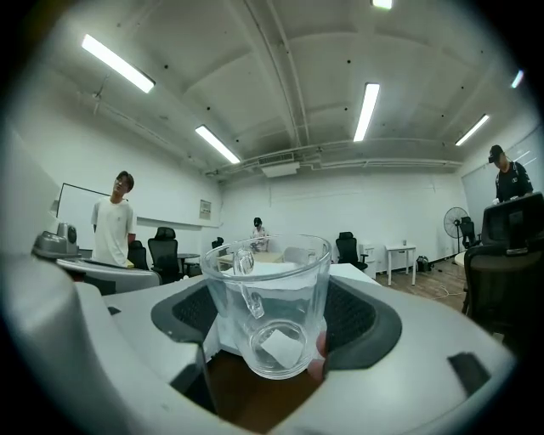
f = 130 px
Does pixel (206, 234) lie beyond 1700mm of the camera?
Yes.
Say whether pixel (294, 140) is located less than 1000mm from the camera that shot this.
No.
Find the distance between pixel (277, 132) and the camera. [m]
The camera is 2.885m from pixel (277, 132).
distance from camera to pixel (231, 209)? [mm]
About 4433mm.
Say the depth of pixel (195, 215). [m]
It's about 3.515m away.
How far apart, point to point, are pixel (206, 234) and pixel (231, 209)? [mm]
Approximately 1214mm.
